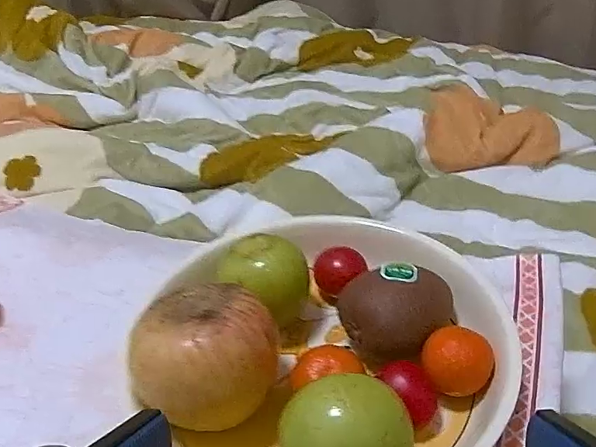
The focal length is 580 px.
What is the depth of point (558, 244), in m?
0.68
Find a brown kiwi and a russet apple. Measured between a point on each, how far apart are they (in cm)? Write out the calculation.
Brown kiwi: at (396, 306), depth ≈ 28.9 cm
Russet apple: at (205, 355), depth ≈ 24.0 cm
Gap in the image plane ≈ 8.7 cm
Depth gap = 28.9 − 24.0 = 4.9 cm
Total distance = √(gap in the image plane² + depth gap²) = √(8.7² + 4.9²) = 10.0 cm
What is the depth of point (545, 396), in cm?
28.8
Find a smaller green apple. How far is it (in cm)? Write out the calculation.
Position in the image: (263, 269)
Opposite edges: (230, 243), (306, 300)
Apparent size = √((306 − 230)² + (300 − 243)²) = 95 px
Actual size ≈ 5.3 cm
Depth = focal length × actual size / apparent size = 580 × 5.3 / 95 = 32.4 cm
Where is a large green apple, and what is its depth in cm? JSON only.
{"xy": [346, 440], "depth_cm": 22.0}
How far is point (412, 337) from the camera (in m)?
0.29
